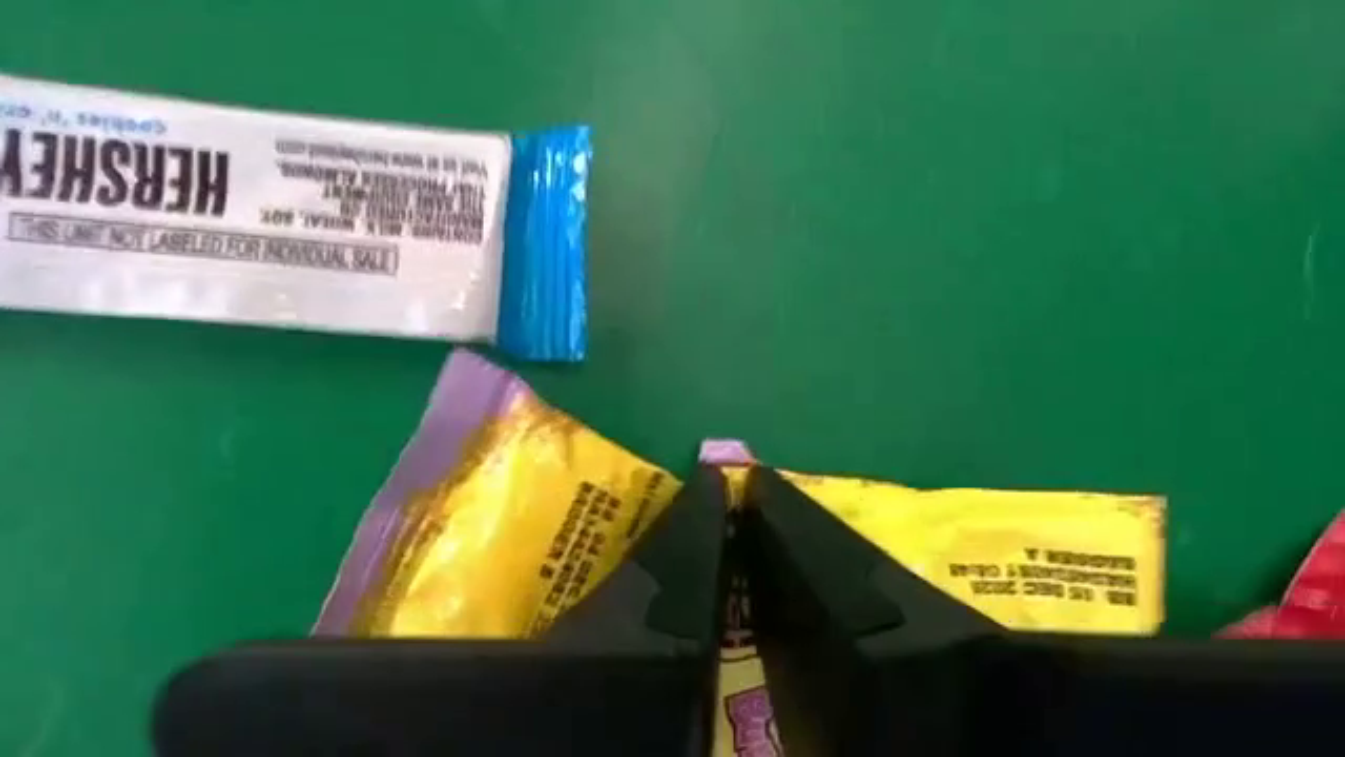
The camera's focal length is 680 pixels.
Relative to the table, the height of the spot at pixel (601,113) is 0 in.
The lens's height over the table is 4 in.
